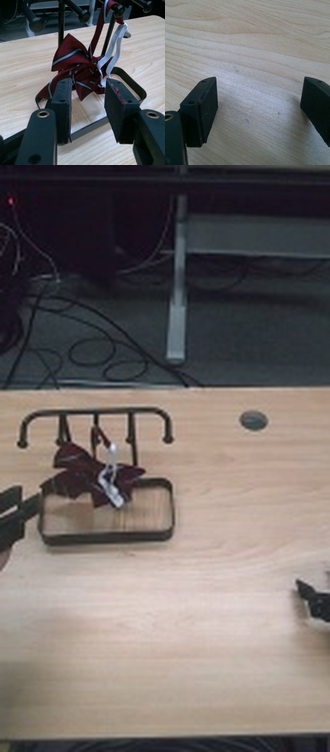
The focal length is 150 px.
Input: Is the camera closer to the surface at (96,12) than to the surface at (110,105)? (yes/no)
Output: No
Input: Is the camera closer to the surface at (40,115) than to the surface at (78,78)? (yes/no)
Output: Yes
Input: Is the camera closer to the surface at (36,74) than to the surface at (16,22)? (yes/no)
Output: Yes
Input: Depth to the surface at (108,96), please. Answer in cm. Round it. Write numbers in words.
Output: Ten centimetres
